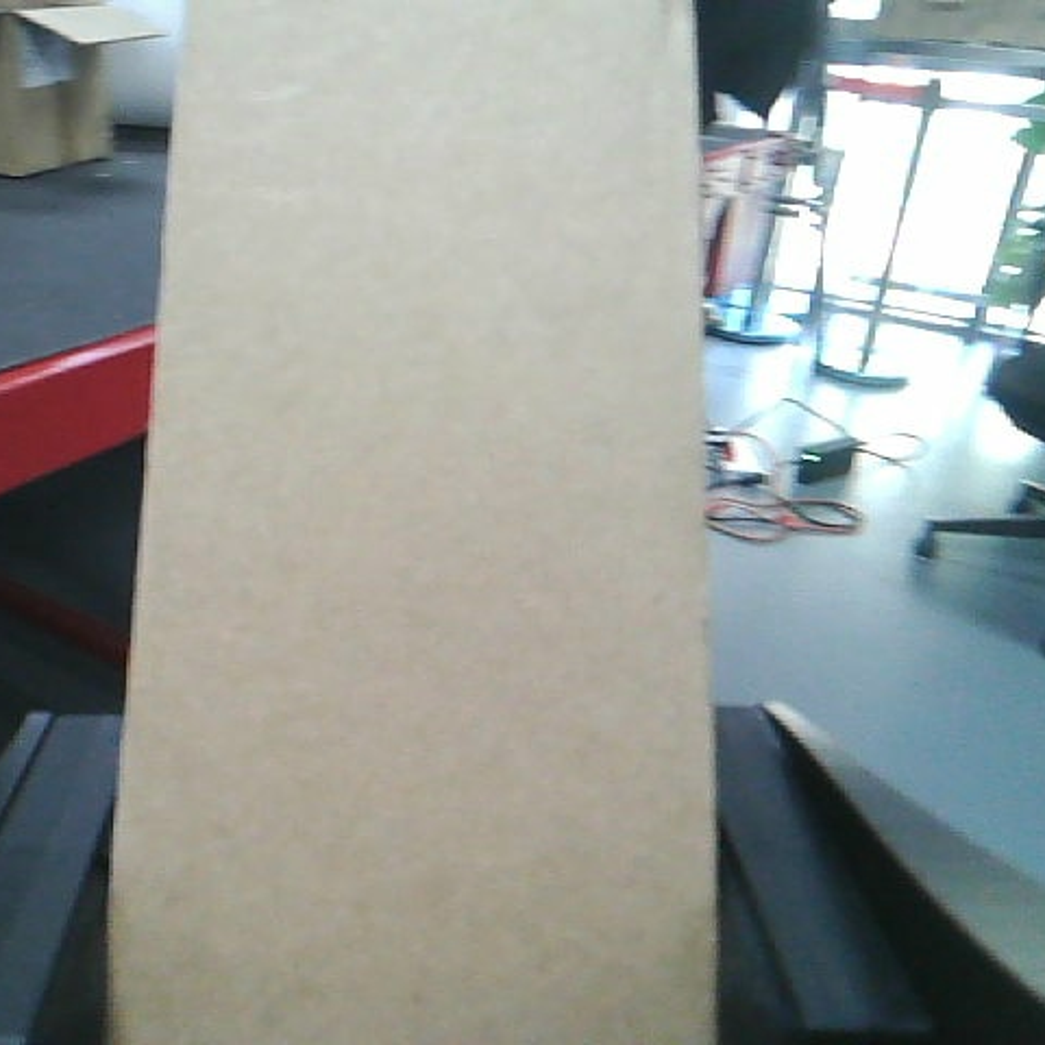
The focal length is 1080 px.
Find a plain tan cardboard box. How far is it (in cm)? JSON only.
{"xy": [423, 525], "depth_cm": 8.5}
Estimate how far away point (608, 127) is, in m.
0.09
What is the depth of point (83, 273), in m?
0.92
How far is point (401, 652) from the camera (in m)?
0.08
